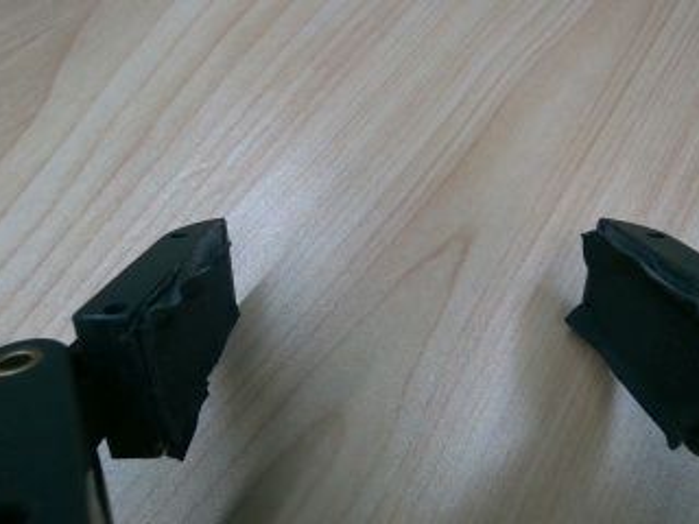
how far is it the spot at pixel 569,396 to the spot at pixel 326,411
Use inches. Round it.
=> 2
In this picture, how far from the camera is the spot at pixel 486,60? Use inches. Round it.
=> 5
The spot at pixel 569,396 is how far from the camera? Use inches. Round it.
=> 4
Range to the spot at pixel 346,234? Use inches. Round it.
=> 4
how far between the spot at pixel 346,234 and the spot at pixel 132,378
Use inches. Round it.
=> 2
